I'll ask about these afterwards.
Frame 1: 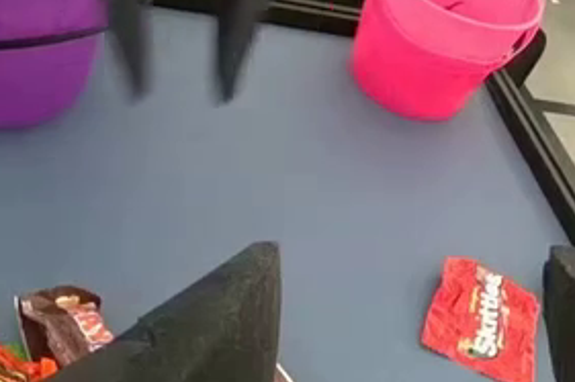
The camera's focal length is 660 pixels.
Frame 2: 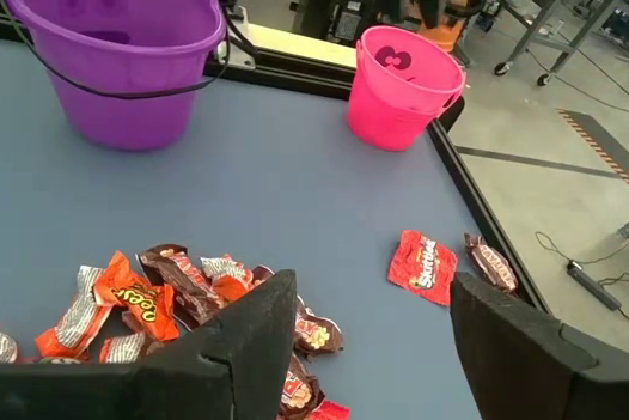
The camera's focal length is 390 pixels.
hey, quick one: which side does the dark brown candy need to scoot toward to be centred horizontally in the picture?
Left
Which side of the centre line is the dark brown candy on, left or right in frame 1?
Left
